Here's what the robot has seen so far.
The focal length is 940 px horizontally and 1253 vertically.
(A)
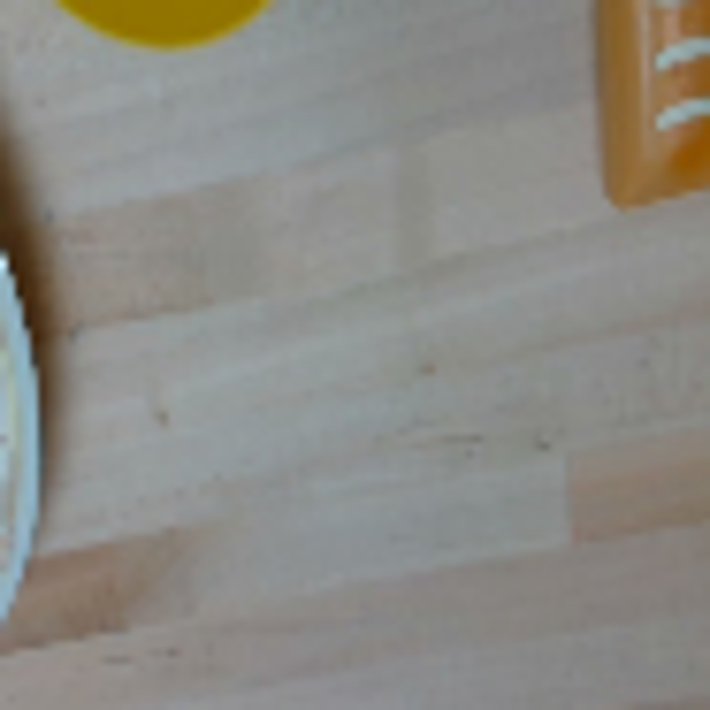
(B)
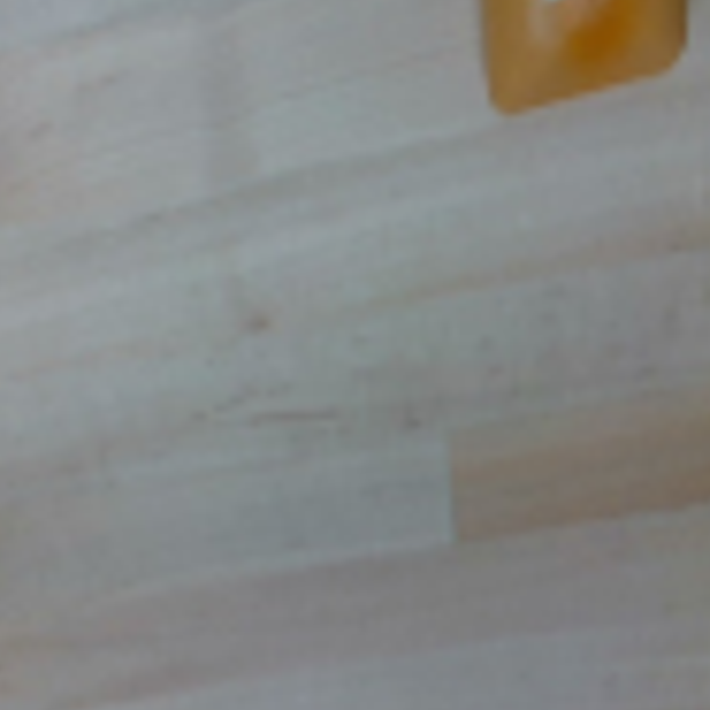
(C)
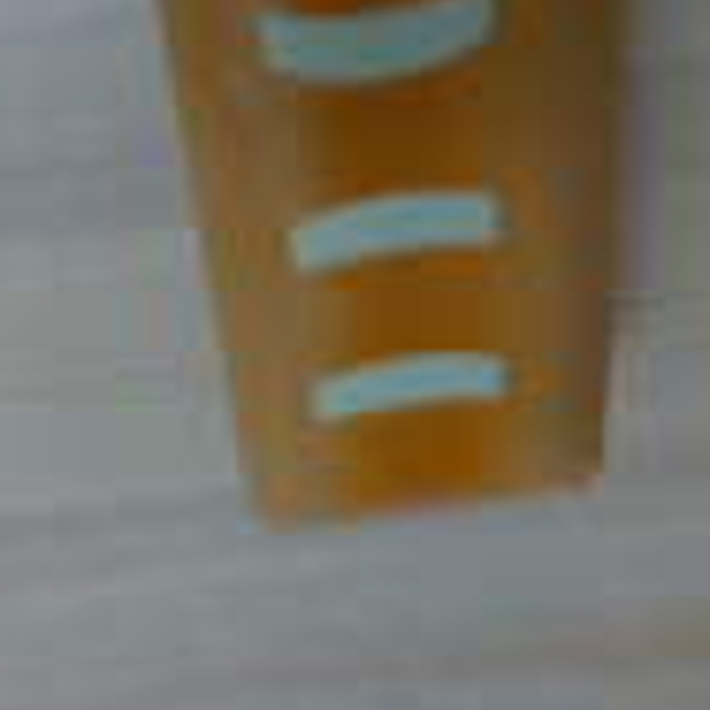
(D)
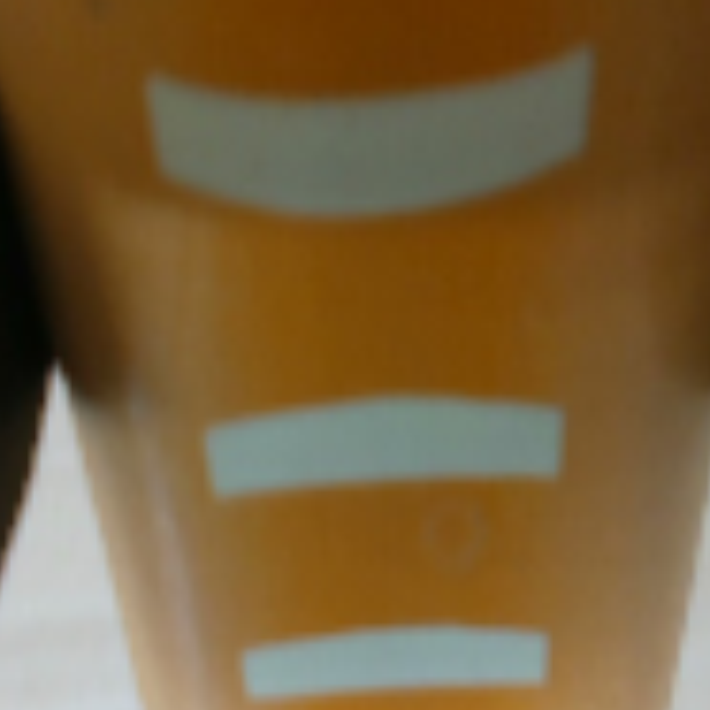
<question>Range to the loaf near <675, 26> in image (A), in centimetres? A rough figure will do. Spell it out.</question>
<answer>thirty centimetres</answer>
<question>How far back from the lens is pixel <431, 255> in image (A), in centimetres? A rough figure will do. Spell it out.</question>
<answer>thirty-six centimetres</answer>
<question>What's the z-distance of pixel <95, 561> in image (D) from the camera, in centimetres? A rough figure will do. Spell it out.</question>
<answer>eleven centimetres</answer>
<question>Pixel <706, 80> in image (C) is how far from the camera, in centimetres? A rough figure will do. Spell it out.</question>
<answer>eleven centimetres</answer>
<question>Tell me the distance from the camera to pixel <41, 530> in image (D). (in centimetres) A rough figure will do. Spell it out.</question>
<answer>eleven centimetres</answer>
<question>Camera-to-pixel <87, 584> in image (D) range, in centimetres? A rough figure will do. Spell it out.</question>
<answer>eleven centimetres</answer>
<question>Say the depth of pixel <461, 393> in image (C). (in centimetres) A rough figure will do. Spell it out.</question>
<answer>ten centimetres</answer>
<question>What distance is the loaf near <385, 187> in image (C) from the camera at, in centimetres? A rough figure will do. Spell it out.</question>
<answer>nine centimetres</answer>
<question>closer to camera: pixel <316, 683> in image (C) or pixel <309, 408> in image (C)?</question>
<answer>pixel <309, 408> in image (C)</answer>
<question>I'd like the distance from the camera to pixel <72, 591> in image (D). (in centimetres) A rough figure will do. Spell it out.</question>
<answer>eleven centimetres</answer>
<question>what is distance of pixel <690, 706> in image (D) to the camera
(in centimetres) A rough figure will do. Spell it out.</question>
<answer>twelve centimetres</answer>
